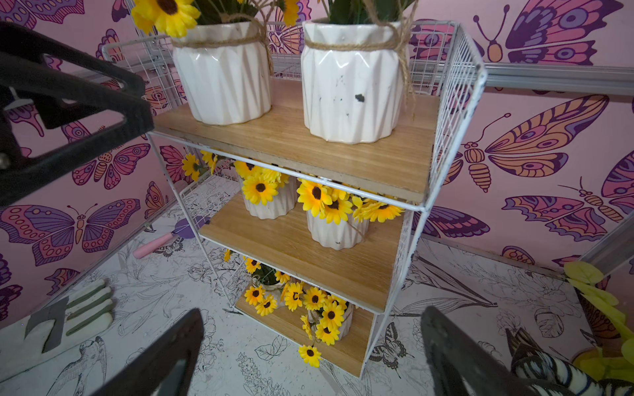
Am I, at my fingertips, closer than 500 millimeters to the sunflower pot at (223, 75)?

yes

